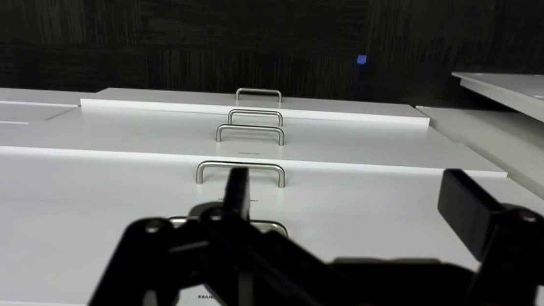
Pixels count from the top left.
Prompt: How far from the camera would you say the white panel at column 525, row 96 is (centimetres)?
Response: 72.3 cm

Prompt: Tell me the distance from the viewpoint to point column 380, row 131. Answer in centimetres.
Response: 70.3 cm

Prompt: What's the distance from my viewpoint to point column 55, row 102 (centimetres)?
Response: 81.0 cm

Prompt: What is the depth value of point column 90, row 100 (centimetres)?
Response: 78.9 cm

